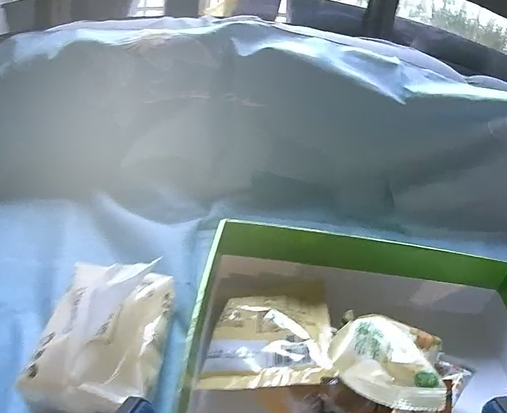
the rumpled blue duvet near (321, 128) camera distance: 0.48 meters
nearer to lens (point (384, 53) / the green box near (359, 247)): the green box near (359, 247)
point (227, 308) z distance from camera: 0.28 meters
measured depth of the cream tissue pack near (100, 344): 0.21 meters
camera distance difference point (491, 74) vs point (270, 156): 0.73 meters
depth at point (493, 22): 1.10 meters
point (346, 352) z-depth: 0.22 meters
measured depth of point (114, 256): 0.36 meters
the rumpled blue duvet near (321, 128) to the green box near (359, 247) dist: 0.22 meters
